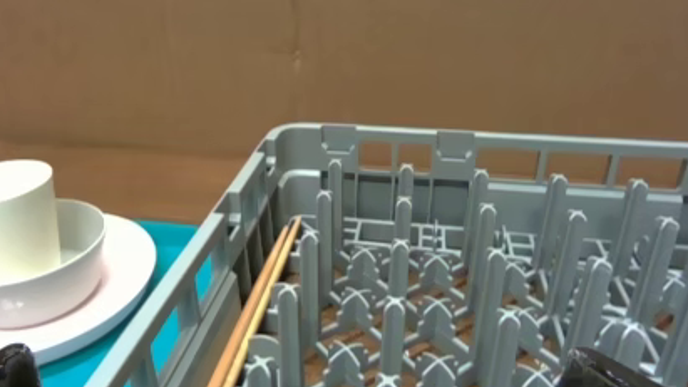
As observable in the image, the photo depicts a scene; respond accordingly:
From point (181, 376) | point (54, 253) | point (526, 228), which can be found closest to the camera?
point (181, 376)

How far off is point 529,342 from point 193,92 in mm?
456

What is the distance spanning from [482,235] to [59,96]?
572 millimetres

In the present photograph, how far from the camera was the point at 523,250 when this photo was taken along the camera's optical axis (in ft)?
1.48

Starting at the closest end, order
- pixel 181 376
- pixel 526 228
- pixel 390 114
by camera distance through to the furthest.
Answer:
pixel 181 376 → pixel 526 228 → pixel 390 114

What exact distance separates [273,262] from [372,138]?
0.435 feet

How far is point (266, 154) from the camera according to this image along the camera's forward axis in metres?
0.43

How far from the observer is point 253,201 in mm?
388

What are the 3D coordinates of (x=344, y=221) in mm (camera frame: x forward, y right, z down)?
(481, -1, 25)

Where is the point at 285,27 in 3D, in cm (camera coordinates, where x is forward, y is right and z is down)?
(57.8, -6.4, -17.9)

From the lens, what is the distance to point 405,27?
21.99 inches

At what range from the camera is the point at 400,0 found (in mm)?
548

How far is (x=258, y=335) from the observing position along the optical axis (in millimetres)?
326

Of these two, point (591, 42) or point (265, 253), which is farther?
point (591, 42)

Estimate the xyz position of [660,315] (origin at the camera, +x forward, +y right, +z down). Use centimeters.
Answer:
(39.6, 21.7, 8.4)

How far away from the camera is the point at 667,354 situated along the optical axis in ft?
1.08

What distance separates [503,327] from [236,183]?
184mm

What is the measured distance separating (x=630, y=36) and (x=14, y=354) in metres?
0.57

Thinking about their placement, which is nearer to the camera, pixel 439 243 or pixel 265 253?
pixel 265 253

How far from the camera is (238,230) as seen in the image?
357mm

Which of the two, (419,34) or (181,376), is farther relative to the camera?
(419,34)

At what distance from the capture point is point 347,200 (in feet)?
1.59

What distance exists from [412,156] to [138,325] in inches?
11.98
